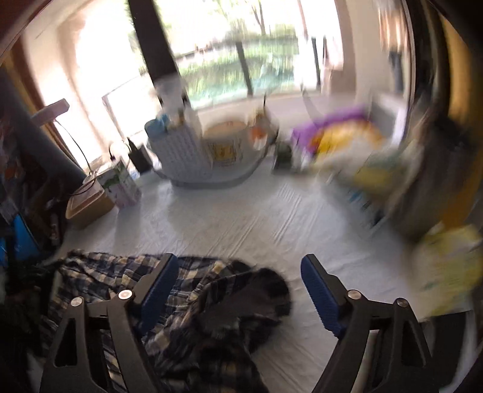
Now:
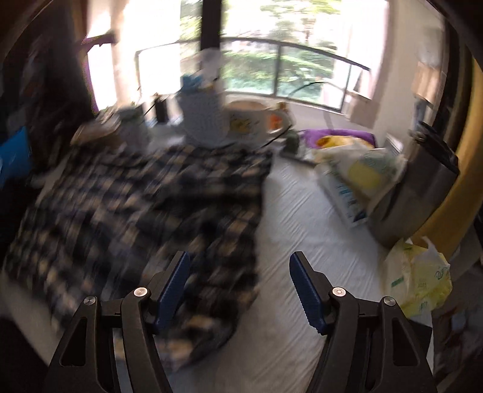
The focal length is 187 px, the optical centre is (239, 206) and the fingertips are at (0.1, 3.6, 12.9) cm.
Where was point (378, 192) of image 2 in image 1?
[392, 191]
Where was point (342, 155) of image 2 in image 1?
[343, 164]
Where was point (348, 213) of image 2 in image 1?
[365, 220]
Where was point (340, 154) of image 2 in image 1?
[341, 163]
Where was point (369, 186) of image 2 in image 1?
[382, 186]
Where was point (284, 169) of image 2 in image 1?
[284, 188]
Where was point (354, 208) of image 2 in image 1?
[369, 211]
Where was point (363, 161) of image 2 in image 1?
[368, 167]
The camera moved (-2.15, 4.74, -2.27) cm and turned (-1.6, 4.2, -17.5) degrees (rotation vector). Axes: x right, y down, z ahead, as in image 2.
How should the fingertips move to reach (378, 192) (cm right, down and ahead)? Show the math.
In image 1: (392, 191)
Lens distortion: too large to triangulate
Depth ≈ 19.2 cm
Right of the camera ≈ 17.9 cm
Down from the camera ≈ -1.8 cm
Offset = (right, down, depth) − fingertips = (17.9, -1.8, 19.2) − (0.1, 3.6, 12.9) = (17.8, -5.4, 6.3) cm
If I closed now, would that point be between the fingertips? no
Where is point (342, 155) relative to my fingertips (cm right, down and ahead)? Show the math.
In image 1: (343, 164)
Lens distortion: too large to triangulate
Depth ≈ 21.2 cm
Right of the camera ≈ 13.5 cm
Down from the camera ≈ -6.7 cm
Offset = (right, down, depth) − fingertips = (13.5, -6.7, 21.2) − (0.1, 3.6, 12.9) = (13.4, -10.3, 8.3) cm
If I closed now, would that point be between the fingertips? no
